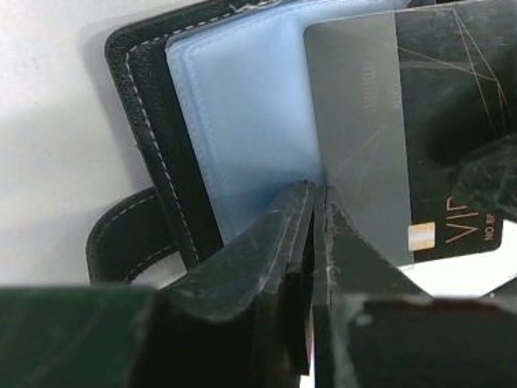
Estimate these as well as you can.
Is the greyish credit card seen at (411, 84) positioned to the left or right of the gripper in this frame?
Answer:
Right for the greyish credit card seen at (411, 84).
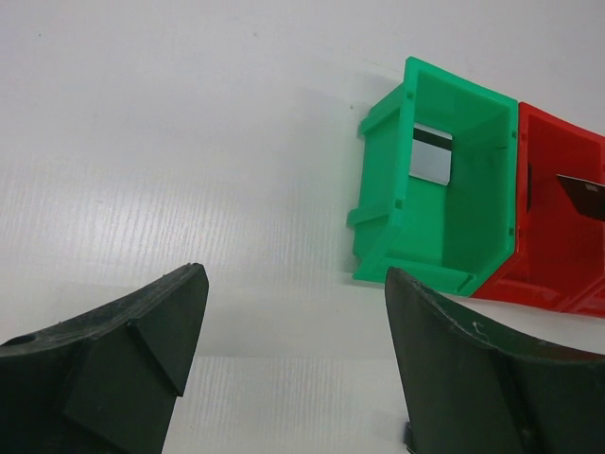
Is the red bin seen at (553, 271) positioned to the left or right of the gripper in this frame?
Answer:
Right for the red bin seen at (553, 271).
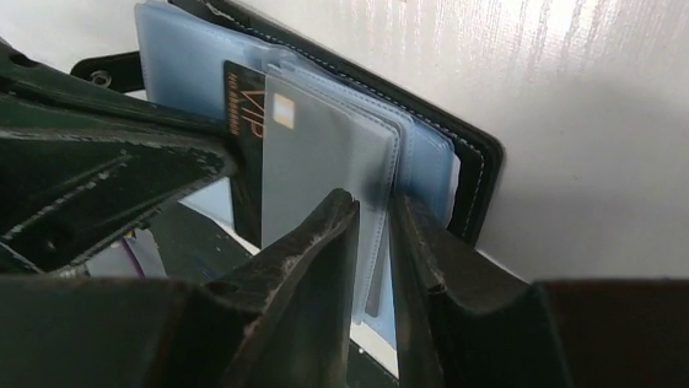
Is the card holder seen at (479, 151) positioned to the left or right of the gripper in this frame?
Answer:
Right for the card holder seen at (479, 151).
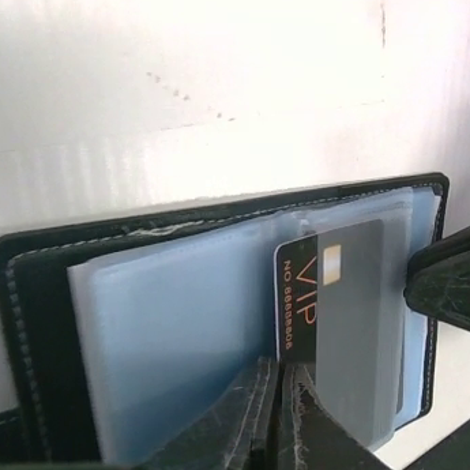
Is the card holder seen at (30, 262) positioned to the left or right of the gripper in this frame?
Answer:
Left for the card holder seen at (30, 262).
